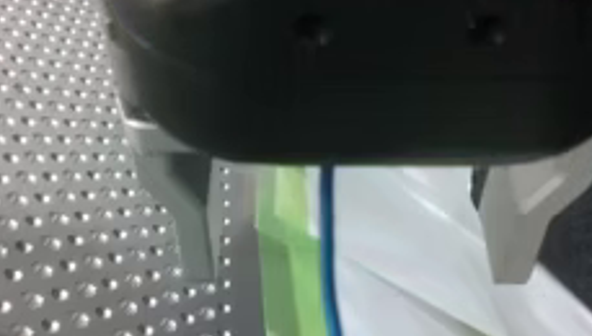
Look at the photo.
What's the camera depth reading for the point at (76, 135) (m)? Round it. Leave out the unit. 0.44
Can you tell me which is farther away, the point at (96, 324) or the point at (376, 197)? point at (376, 197)
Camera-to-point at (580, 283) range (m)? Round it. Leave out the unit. 0.78
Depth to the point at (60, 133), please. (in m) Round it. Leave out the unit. 0.43
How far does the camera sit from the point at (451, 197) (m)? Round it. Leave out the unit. 0.84
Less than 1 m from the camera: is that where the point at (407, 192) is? Yes.
